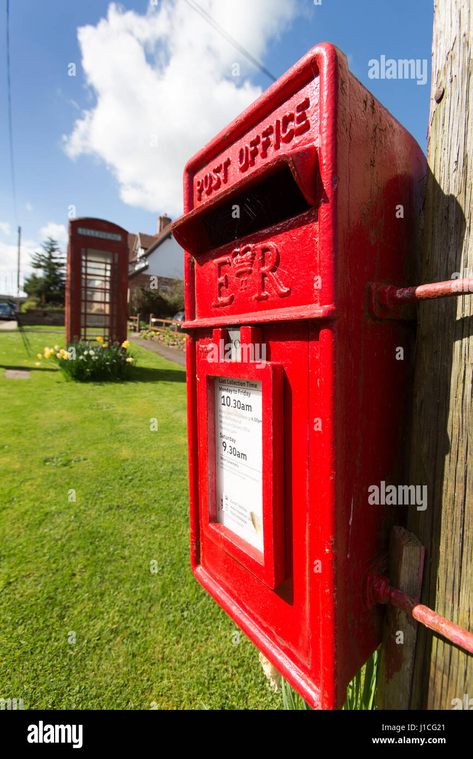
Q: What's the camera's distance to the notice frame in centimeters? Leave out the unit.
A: 32.8
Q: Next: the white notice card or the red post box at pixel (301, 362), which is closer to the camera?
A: red post box
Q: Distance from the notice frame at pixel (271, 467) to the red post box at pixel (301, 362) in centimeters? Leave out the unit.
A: 8.5
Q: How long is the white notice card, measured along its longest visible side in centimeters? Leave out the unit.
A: 15.0
